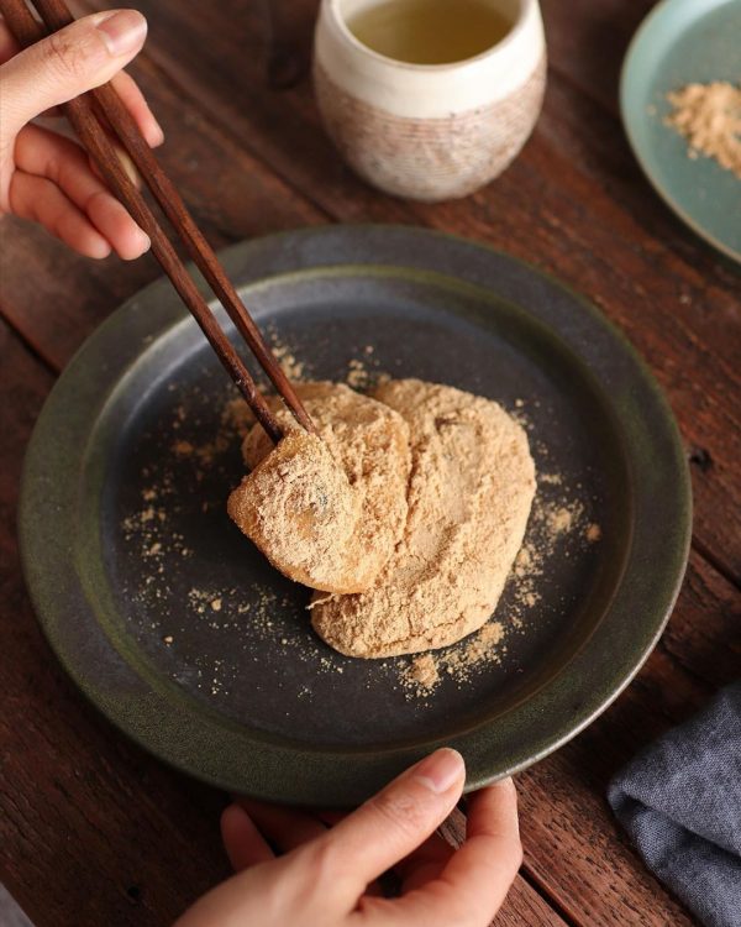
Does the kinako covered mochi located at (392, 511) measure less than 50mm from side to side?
no

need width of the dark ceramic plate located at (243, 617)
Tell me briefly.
Around 215mm, I'd say.

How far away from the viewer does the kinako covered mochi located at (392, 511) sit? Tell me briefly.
Close to 459mm.

